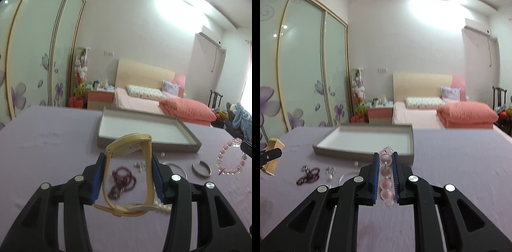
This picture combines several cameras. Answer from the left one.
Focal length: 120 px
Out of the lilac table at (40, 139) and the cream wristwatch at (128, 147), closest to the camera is the cream wristwatch.
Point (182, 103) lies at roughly 1.3 m from the camera.
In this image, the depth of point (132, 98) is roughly 1.8 m.
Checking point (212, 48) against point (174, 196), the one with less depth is point (174, 196).
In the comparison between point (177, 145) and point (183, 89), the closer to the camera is point (177, 145).
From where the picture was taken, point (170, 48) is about 1.9 m away.
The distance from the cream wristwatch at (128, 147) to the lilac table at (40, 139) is 0.3 m.
